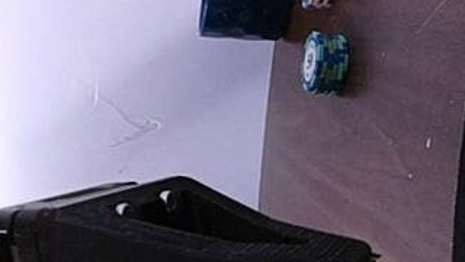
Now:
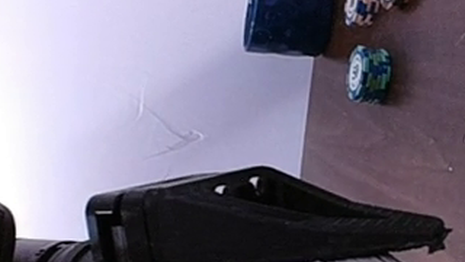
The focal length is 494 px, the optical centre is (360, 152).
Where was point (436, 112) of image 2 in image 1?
[395, 110]
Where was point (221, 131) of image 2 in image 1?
[179, 120]
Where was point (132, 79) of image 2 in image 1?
[86, 67]
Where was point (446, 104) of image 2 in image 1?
[406, 100]
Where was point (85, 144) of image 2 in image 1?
[39, 137]
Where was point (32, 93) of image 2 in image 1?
out of view
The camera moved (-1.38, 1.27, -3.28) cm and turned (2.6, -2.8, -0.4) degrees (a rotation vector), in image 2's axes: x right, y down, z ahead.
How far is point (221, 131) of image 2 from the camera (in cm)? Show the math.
Same point in image 1: (179, 120)
Lens distortion: too large to triangulate
Depth by eye ≈ 62.7 cm
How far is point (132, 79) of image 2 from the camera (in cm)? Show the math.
Same point in image 1: (86, 67)
Lens distortion: too large to triangulate
Depth by eye ≈ 58.2 cm
